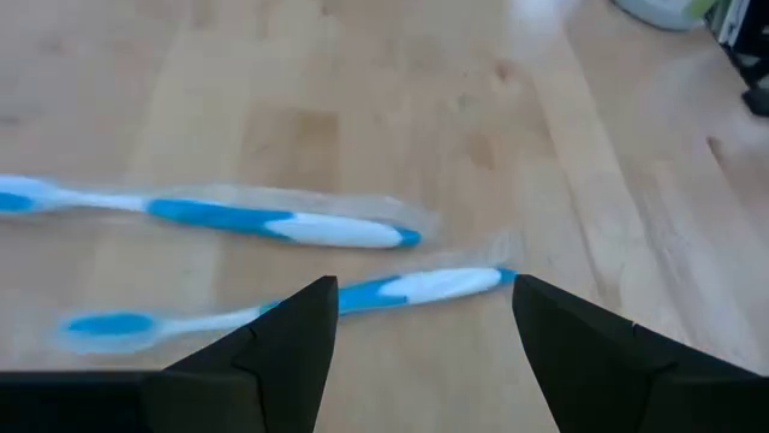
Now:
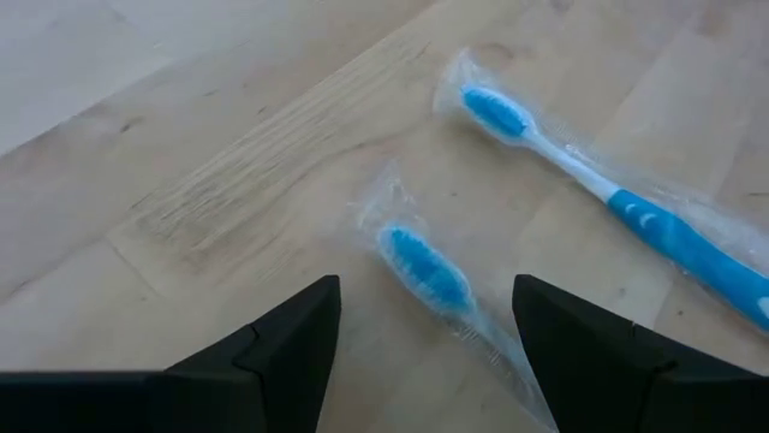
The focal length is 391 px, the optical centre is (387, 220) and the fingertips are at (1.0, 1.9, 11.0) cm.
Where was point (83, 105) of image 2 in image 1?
out of view
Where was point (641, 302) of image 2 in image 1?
[203, 271]
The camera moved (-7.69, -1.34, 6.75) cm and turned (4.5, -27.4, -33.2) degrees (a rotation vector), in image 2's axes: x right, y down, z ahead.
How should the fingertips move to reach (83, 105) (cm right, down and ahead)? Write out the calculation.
Match in image 1: out of view, so can't triangulate
Estimated depth ≈ 13.2 cm
Right of the camera = (x - centre x) * depth / focal length = (83 - 387) * 13.2 / 391 = -10.3 cm
Down from the camera = (y - centre y) * depth / focal length = (105 - 220) * 13.2 / 391 = -3.9 cm
From the fingertips = (right, down, depth) - fingertips = (-10.3, -3.9, 13.2) - (1.0, 1.9, 11.0) = (-11.3, -5.8, 2.2) cm
Is that point where the fingertips would close? no
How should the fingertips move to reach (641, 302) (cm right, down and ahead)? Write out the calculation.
Match in image 1: (203, 271)
Lens distortion: small
With the camera's turn undone = (203, 271) rotated by (-4.5, 27.4, 33.2) degrees = (386, 246)
Parallax in x = 386 - 641 = -255 px
Pixels from centre = 386 - 387 = -1 px
Depth = (focal length * move right - pixels from centre * move ahead) / parallax = (391 * (-7.69) - (-1) * 6.75) / (-255) = (-3006.79 - (-6.75)) / (-255) = -3000.04 / (-255) = 11.8 cm
Right of the camera = (x - centre x) * depth / focal length = (641 - 387) * 11.8 / 391 = 7.7 cm
Down from the camera = (y - centre y) * depth / focal length = (302 - 220) * 11.8 / 391 = 2.5 cm
From the fingertips = (right, down, depth) - fingertips = (7.7, 2.5, 11.8) - (1.0, 1.9, 11.0) = (6.7, 0.6, 0.8) cm
Is that point where the fingertips would close? no
